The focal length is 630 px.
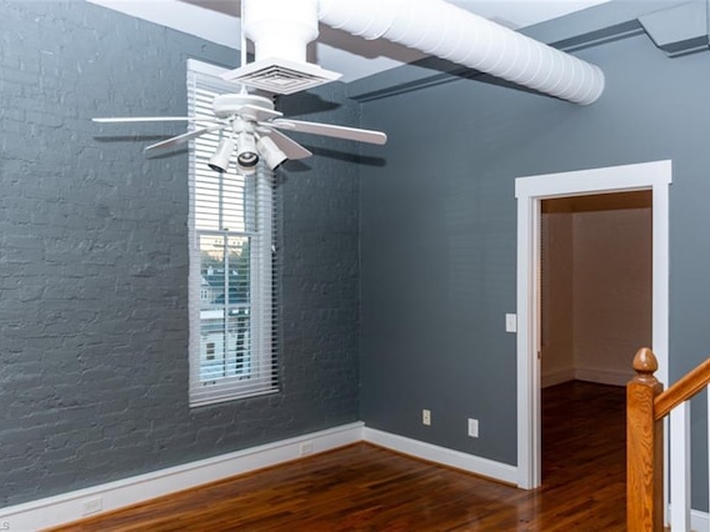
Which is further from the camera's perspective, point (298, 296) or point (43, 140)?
point (298, 296)

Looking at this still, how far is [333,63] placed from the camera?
4.74 m

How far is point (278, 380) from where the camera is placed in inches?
187

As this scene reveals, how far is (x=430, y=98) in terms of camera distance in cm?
485

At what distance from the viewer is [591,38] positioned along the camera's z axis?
3.79 m

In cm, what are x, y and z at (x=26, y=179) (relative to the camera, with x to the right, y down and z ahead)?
(-182, -48, 348)

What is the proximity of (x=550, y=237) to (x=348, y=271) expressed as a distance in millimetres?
3697

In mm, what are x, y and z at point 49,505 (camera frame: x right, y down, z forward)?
(-1725, 1351, 3539)

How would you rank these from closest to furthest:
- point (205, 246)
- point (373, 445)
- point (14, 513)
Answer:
point (14, 513) < point (205, 246) < point (373, 445)

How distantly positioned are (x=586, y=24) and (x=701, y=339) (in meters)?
1.93

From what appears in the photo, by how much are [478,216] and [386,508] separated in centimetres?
209

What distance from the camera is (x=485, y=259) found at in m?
4.49

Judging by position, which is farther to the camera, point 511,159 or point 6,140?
point 511,159

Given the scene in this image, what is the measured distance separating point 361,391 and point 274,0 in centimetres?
367

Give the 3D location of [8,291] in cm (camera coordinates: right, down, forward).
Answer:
(-189, 14, 341)

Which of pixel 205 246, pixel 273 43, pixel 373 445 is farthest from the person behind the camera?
pixel 373 445

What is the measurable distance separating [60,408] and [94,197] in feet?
4.09

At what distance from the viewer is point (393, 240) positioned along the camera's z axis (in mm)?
5113

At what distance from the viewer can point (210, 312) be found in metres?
4.34

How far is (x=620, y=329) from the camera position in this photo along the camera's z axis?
7.84 metres

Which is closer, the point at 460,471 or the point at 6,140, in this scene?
the point at 6,140

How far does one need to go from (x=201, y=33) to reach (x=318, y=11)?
6.64ft

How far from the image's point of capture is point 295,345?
4836 mm
